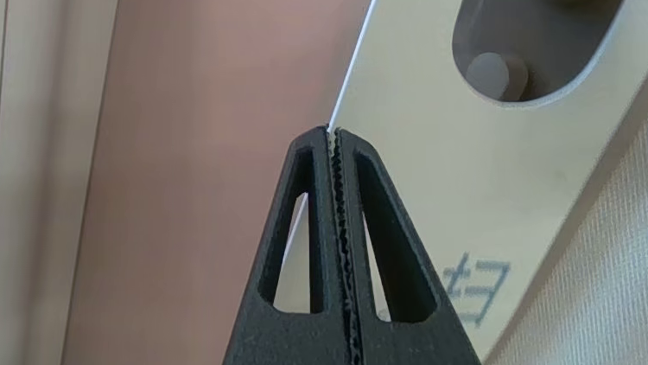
Could you tell me how far apart the point at column 84, row 3 and the point at column 327, row 52 really are?

28.3 cm

Please report the distance between the lens and the point at column 84, row 3.

48.2 cm

Not the pixel distance, the real one: how far is the point at column 263, row 13 from the point at column 171, row 348?

31.1 cm

